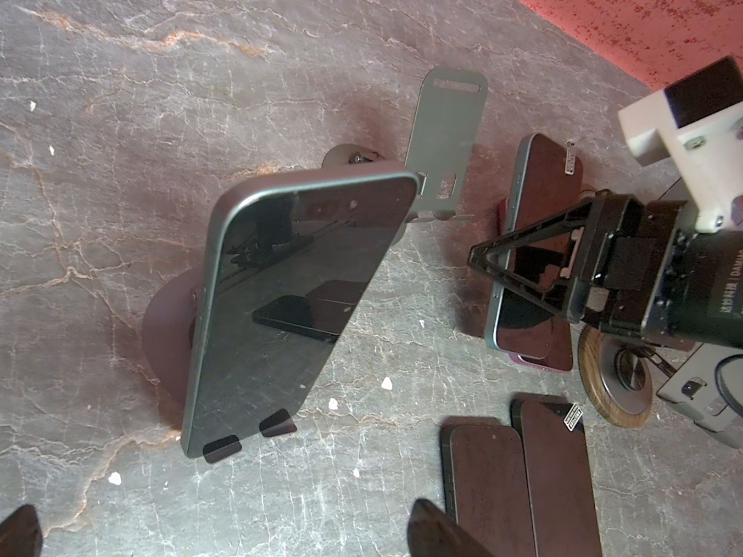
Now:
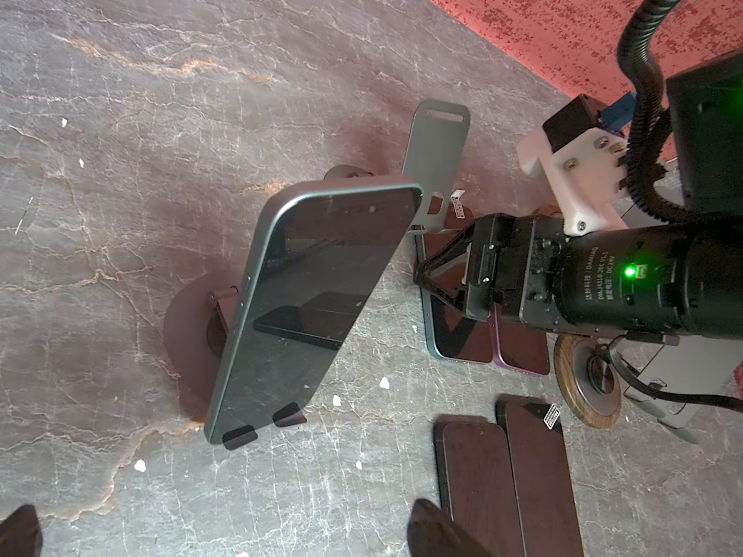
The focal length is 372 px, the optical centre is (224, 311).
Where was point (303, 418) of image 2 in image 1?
[293, 426]
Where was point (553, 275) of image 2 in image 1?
moved
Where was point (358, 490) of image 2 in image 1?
[355, 500]
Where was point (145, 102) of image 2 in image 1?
[124, 80]
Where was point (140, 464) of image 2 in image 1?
[115, 477]
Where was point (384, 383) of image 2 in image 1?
[386, 384]
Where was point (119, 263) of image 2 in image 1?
[94, 260]
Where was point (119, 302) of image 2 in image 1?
[93, 303]
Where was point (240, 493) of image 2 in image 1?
[224, 506]
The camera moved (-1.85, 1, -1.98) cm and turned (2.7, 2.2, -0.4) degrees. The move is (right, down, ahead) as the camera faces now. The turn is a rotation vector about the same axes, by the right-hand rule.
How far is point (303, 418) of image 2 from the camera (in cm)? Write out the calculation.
Match in image 1: (293, 426)
Lens distortion: small
Corrected for the turn = (293, 426) rotated by (-2.7, -2.2, 0.4) degrees = (278, 445)
Shift in y = 445 - 418 = 27 px
Pixels from centre = 445 - 311 = 134 px
Depth = (focal length * move down - pixels from centre * move ahead) / shift = (372 * 1 - 134 * (-1.98)) / 27 = (372 - (-265.32)) / 27 = 637.32 / 27 = 23.6 cm
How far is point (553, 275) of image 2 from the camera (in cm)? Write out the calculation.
Match in image 1: it moved, so can't triangulate
Estimated depth ≈ 23.7 cm
